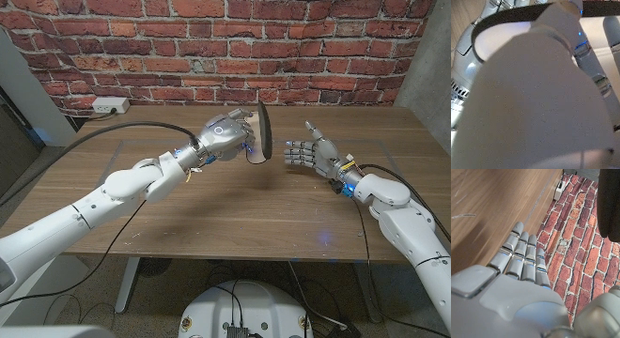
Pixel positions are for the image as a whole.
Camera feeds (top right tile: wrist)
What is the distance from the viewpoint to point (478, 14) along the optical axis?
0.528 metres

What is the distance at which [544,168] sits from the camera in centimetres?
4.5

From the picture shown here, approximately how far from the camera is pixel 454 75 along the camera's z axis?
349 mm

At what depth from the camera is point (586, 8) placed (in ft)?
0.487

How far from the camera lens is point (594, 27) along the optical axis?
0.155 m

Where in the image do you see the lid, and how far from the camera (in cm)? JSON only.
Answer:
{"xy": [608, 12], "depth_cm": 14.8}

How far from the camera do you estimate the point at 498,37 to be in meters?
0.158

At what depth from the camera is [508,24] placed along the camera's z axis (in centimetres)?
14.9

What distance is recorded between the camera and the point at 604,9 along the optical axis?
149 millimetres
